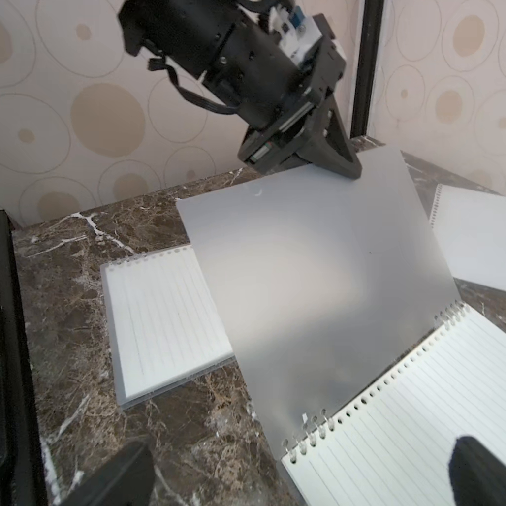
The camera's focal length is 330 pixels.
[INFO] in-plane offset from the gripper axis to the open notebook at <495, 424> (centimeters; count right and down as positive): (+16.1, +14.4)
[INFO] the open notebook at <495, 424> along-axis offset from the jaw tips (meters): 0.131
